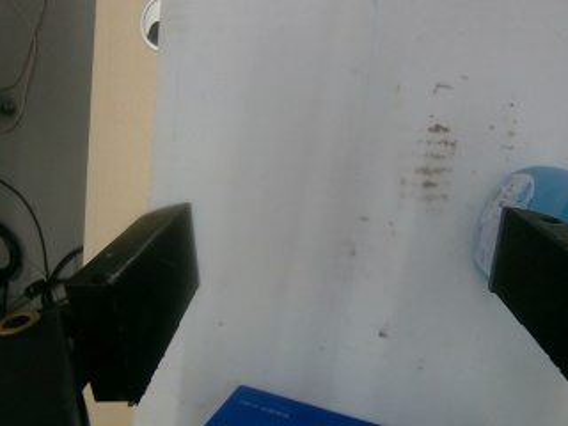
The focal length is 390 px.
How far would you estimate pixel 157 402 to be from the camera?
0.409 meters

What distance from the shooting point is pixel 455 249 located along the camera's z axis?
0.307m

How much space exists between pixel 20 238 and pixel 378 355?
147.4cm

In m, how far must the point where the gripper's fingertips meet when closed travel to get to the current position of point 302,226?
0.232

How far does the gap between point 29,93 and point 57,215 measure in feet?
1.390

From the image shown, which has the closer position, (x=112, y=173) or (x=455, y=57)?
(x=455, y=57)

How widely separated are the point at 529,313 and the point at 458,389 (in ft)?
0.906

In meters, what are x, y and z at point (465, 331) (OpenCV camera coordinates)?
(0.151, 0.098, 0.309)

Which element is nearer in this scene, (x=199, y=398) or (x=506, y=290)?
(x=506, y=290)

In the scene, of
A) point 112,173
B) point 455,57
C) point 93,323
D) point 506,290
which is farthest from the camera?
point 112,173

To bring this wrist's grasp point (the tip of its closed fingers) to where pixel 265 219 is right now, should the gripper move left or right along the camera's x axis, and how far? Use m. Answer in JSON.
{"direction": "left", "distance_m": 0.032}

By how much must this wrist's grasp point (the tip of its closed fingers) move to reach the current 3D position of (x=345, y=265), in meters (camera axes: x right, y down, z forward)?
(0.038, 0.038, 0.223)

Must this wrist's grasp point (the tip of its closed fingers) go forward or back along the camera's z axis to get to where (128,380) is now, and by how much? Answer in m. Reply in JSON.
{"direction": "back", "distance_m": 0.038}

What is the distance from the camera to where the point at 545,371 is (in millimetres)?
293

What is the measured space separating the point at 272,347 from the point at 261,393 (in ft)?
0.151

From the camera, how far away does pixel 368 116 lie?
0.319 metres

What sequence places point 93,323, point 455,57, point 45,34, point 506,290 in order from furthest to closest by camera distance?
1. point 45,34
2. point 455,57
3. point 506,290
4. point 93,323

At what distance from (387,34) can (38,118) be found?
54.62 inches

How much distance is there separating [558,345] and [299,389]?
317 millimetres

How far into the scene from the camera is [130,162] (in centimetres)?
41.9

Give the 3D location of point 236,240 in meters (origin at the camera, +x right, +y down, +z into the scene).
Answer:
(-0.043, 0.026, 0.365)

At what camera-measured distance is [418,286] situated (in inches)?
12.53

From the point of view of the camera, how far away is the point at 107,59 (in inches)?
16.47

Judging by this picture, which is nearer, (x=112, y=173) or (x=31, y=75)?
(x=112, y=173)

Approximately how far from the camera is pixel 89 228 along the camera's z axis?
44.0cm

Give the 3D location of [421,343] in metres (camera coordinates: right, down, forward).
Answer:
(0.117, 0.111, 0.321)

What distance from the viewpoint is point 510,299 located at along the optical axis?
0.306 ft
